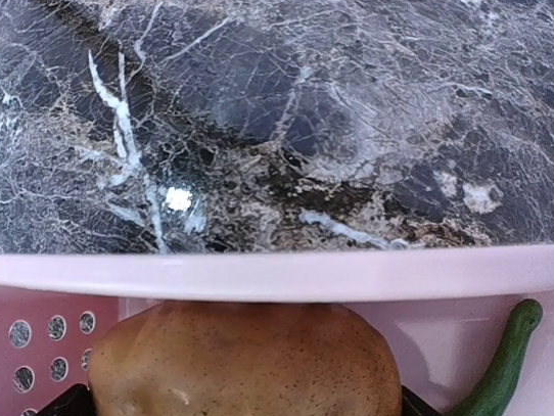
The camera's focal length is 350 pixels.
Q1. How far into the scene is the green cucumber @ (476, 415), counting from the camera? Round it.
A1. ~3 inches.

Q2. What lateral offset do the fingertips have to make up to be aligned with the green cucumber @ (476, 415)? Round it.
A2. 3 inches to the right.

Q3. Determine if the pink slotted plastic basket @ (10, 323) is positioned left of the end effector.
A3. Yes.

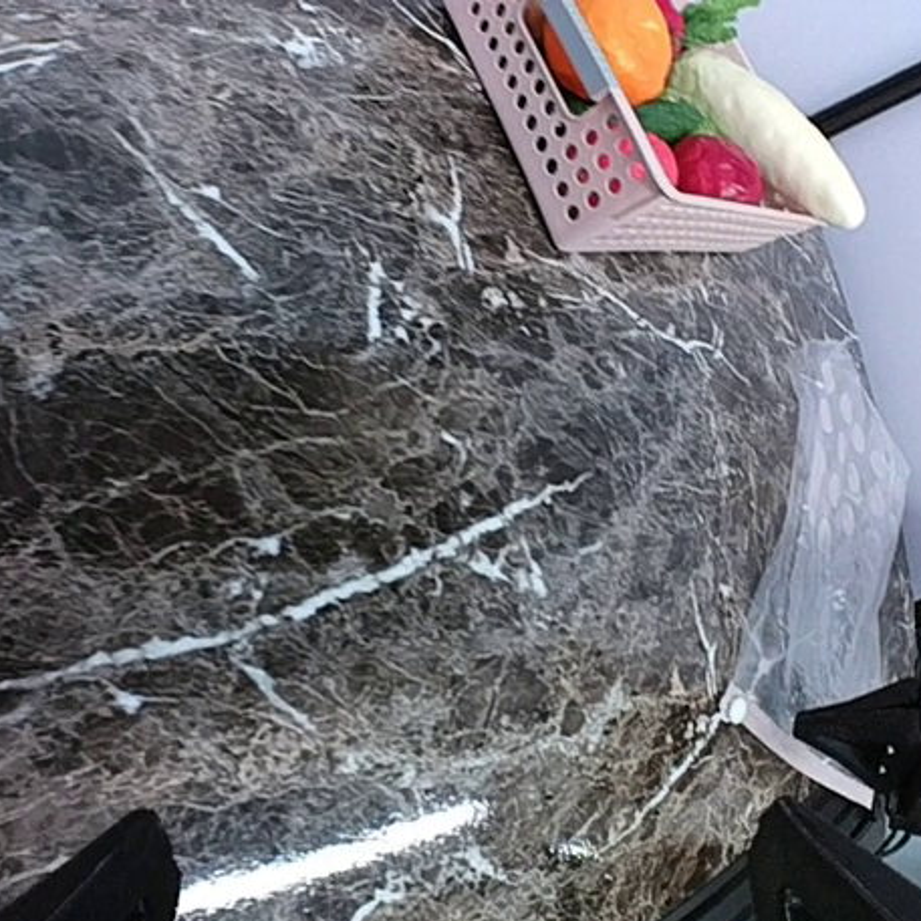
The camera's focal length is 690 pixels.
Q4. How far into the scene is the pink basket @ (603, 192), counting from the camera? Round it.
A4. ~13 inches.

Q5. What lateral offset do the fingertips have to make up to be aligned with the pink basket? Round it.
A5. 3 inches to the right.

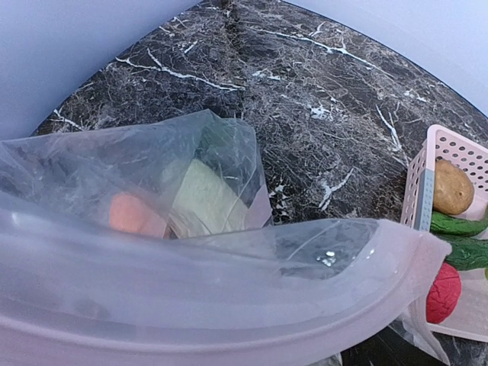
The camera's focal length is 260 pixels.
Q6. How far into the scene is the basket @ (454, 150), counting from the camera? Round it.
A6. ~9 inches.

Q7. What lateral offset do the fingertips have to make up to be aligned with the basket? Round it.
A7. 10 inches to the right.

